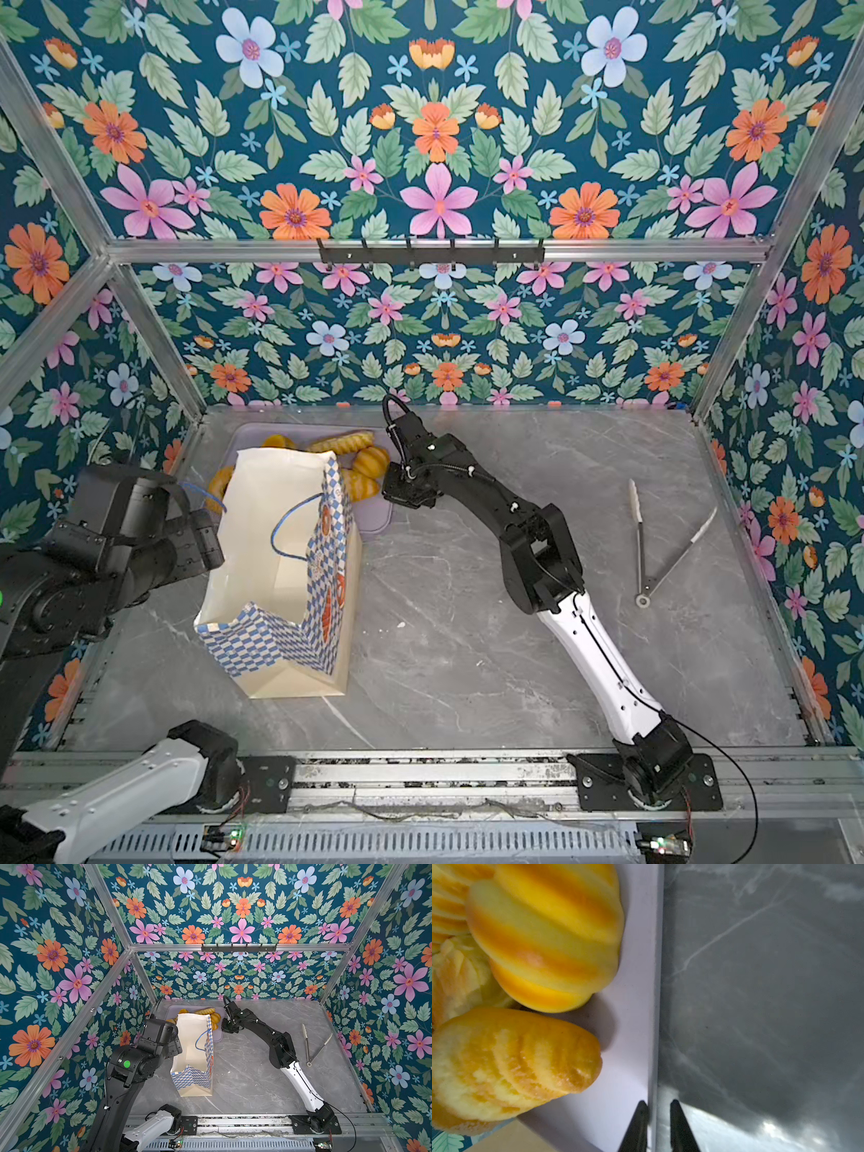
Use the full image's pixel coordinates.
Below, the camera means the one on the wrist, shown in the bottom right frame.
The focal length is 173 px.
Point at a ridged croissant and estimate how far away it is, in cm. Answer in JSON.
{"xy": [506, 1064], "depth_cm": 8.5}
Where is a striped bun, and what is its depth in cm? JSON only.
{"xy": [549, 941], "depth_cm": 6.8}
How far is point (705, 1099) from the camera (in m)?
0.094
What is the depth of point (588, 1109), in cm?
13.7
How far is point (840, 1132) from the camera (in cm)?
7.0
